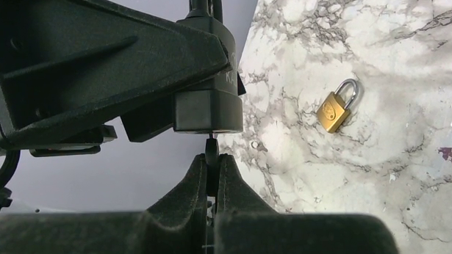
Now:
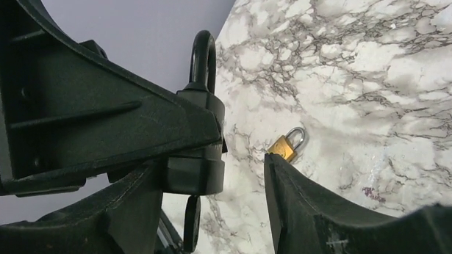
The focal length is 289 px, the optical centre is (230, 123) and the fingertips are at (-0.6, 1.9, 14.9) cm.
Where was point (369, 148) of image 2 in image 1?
[446, 92]
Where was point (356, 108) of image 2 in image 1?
[424, 39]
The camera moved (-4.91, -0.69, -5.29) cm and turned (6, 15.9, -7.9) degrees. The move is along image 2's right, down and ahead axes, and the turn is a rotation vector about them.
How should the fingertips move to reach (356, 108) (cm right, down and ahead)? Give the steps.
Same point in image 1: (424, 39)
Lens distortion: small
With the camera's turn undone = (424, 39) rotated by (-6, -15.9, 7.9) degrees = (328, 98)
Shift in x = 328 - 356 = -28 px
Pixels from centre = 328 - 230 = 98 px
Depth = (focal length * move right - pixels from centre * move ahead) / shift = (289 * (-4.91) - 98 * (-5.29)) / (-28) = (-1418.99 - (-518.42)) / (-28) = -900.57 / (-28) = 32.2 cm
Right of the camera = (x - centre x) * depth / focal length = (356 - 230) * 32.2 / 289 = 14.0 cm
Down from the camera = (y - centre y) * depth / focal length = (108 - 123) * 32.2 / 289 = -1.7 cm
From the fingertips = (right, down, depth) - fingertips = (14.0, -1.7, 32.2) - (-0.6, 1.9, 14.9) = (14.6, -3.6, 17.3) cm
Between the fingers? no
